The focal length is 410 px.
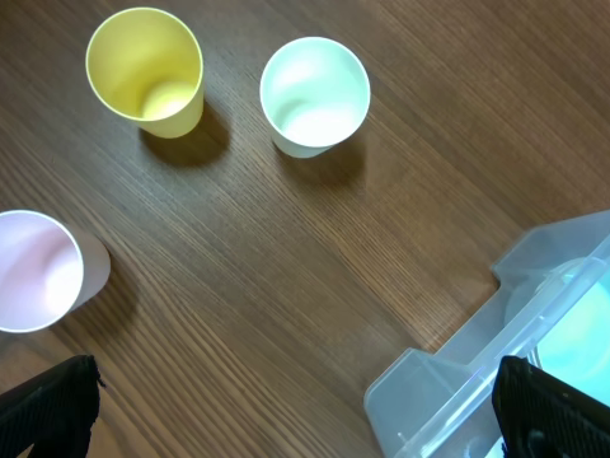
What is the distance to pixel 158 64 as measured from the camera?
33.2 centimetres

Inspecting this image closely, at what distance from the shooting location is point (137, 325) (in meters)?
0.34

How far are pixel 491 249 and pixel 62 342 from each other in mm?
380

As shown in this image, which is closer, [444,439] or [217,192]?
[444,439]

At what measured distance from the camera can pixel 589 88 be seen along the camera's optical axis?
1.324 ft

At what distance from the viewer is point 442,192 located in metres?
0.38

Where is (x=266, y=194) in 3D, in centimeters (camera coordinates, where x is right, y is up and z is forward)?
(-3.4, 3.0, 35.9)

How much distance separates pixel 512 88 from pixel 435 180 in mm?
120

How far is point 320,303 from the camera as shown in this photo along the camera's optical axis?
359 mm

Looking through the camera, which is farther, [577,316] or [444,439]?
[577,316]

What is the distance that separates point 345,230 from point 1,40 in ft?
1.09

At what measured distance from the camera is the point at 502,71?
1.291 feet

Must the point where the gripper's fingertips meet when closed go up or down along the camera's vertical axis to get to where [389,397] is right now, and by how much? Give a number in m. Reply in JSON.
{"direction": "down", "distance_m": 0.105}

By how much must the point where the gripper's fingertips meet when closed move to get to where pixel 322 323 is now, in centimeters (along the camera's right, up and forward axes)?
(1.7, -4.8, 26.3)

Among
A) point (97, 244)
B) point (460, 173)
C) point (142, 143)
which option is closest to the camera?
point (97, 244)

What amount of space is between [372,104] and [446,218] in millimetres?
123

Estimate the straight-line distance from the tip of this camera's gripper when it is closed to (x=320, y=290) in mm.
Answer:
266

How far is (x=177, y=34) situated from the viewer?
0.973 feet

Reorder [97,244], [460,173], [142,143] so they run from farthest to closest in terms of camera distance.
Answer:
1. [460,173]
2. [142,143]
3. [97,244]

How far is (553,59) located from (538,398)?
426 mm

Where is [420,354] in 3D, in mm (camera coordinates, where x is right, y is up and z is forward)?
(101, -110, 363)

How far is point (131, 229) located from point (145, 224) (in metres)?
0.01

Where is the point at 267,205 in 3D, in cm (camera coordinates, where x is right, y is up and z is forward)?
(-3.3, 2.0, 35.9)

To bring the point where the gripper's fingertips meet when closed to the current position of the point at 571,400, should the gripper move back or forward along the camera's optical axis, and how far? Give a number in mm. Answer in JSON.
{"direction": "back", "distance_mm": 23}

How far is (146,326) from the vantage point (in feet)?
1.12

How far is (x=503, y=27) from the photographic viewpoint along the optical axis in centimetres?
39.7
